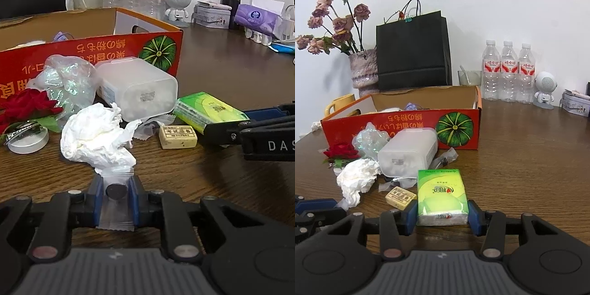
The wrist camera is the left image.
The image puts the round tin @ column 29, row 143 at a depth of 19.8 cm.
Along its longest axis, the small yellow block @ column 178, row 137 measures 3.4 cm.
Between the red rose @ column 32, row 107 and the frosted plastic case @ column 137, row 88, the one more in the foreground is the red rose.
